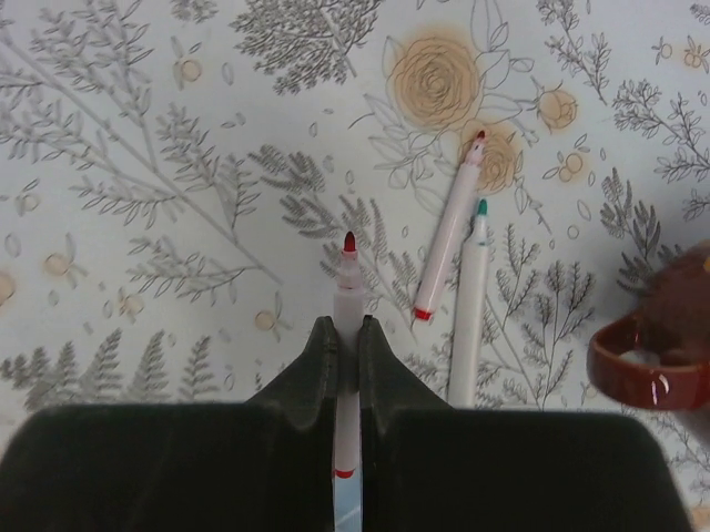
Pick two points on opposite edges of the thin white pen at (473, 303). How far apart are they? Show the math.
True size ~ 1.2 cm
Endpoints: (456, 302), (483, 304)
Size in pixels = sqrt((483 - 456)**2 + (304 - 302)**2) = 27 px
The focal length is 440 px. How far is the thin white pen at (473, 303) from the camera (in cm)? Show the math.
Distance = focal length * true size / size in pixels = 440 * 1.2 / 27 = 19.6 cm
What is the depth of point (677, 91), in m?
0.20
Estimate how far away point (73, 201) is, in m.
0.17
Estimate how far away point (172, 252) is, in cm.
18.3
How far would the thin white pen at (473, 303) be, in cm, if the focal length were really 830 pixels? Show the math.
Distance = focal length * true size / size in pixels = 830 * 1.2 / 27 = 36.9 cm
